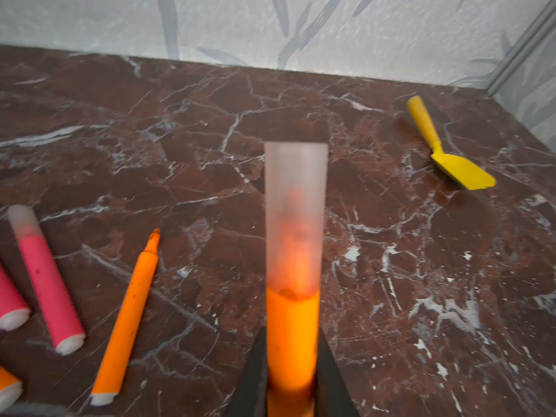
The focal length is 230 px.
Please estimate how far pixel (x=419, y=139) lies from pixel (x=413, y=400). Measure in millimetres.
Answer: about 369 mm
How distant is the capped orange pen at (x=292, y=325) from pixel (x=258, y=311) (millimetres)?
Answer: about 156 mm
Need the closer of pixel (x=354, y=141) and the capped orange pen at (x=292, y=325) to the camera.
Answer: the capped orange pen at (x=292, y=325)
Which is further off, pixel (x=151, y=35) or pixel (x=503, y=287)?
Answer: pixel (x=151, y=35)
